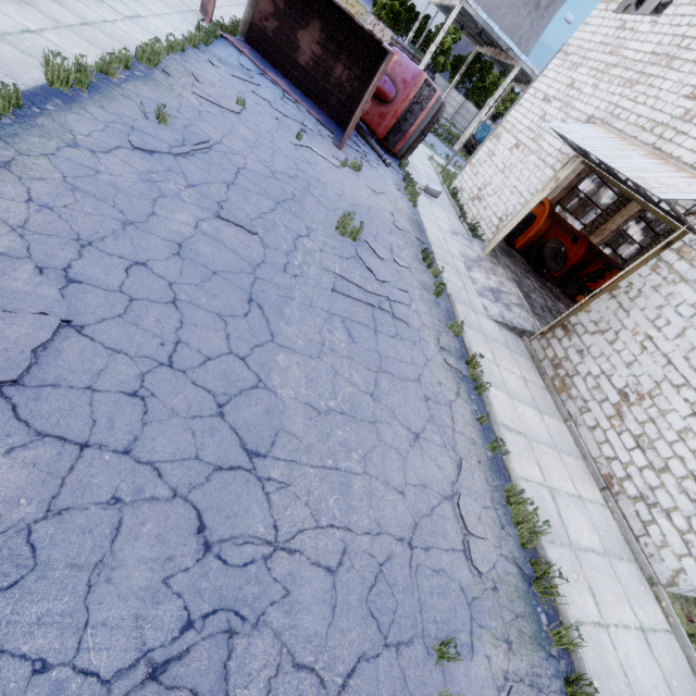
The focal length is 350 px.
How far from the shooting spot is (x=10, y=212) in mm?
3855

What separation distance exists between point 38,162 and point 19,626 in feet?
16.9

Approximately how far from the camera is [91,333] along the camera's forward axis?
3.53m

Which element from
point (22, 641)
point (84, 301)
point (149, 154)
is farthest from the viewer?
point (149, 154)

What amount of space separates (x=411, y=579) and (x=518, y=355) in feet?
24.6

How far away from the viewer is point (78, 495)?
106 inches

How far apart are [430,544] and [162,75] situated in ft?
36.1

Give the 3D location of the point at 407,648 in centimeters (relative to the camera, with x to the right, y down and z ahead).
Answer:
(57, 288, 333)

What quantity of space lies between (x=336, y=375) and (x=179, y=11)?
49.6ft

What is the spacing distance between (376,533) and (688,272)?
9279mm

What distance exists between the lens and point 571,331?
32.4 ft

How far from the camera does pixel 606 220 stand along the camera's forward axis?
2048 centimetres

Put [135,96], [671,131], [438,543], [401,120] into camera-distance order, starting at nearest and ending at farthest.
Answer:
[438,543] < [135,96] < [671,131] < [401,120]

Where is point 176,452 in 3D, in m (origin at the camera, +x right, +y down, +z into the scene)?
(-1.61, 0.99, 3.27)

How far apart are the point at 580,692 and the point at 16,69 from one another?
1138 cm

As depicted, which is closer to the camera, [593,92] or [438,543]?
[438,543]

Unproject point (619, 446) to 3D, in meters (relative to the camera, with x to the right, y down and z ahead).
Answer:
(6.11, 2.22, 7.84)

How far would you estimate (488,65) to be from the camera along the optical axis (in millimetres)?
51375

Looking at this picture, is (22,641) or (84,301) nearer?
(22,641)

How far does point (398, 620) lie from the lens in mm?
3445

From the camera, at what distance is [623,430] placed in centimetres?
788

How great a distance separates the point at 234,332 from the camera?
4562mm

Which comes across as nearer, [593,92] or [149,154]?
[149,154]
